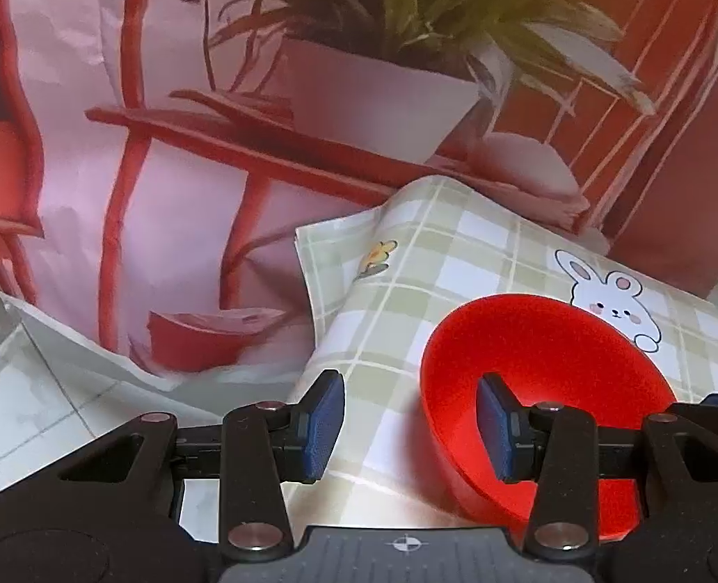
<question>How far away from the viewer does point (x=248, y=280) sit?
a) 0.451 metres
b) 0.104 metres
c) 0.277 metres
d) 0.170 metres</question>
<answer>a</answer>
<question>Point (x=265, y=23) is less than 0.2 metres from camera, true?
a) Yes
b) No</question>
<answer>b</answer>
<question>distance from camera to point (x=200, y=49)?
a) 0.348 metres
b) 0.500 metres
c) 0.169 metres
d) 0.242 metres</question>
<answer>a</answer>
